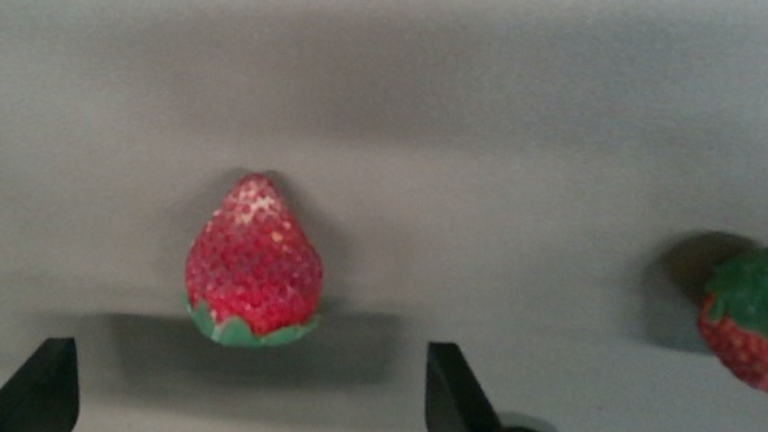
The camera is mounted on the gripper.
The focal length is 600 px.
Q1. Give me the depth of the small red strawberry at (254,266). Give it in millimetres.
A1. Around 129 mm.

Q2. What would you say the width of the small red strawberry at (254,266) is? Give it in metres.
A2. 0.030 m wide.

